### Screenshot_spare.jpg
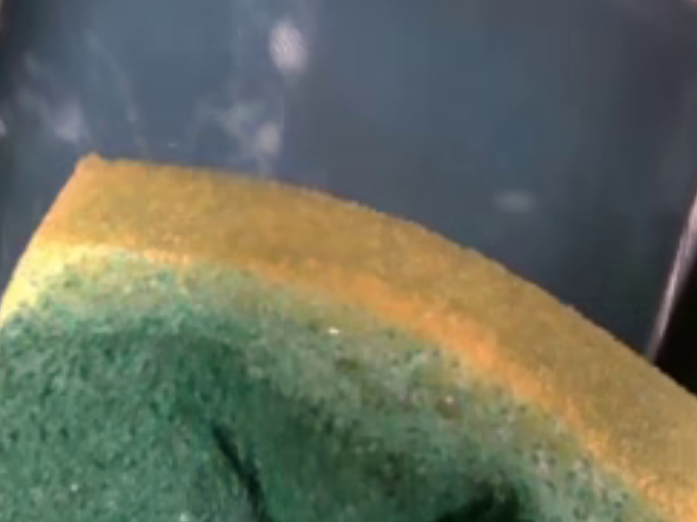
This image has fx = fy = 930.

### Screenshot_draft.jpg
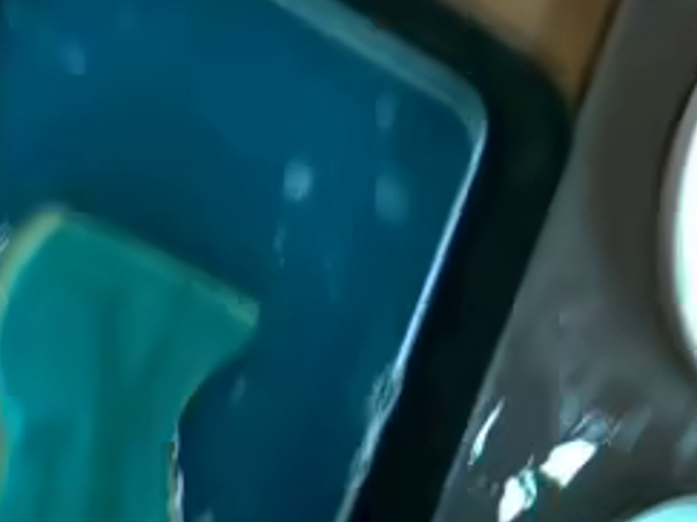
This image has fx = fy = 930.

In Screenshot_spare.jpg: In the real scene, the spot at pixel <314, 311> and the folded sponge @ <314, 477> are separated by 15 millimeters, point to point.
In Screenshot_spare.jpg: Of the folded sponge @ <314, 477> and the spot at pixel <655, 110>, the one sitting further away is the spot at pixel <655, 110>.
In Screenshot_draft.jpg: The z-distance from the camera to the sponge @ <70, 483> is 242 millimeters.
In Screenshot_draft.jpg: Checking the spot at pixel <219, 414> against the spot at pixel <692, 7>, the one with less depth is the spot at pixel <219, 414>.
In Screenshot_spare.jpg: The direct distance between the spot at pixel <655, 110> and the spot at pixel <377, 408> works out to 180 millimeters.
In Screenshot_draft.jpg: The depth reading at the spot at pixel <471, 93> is 322 millimeters.
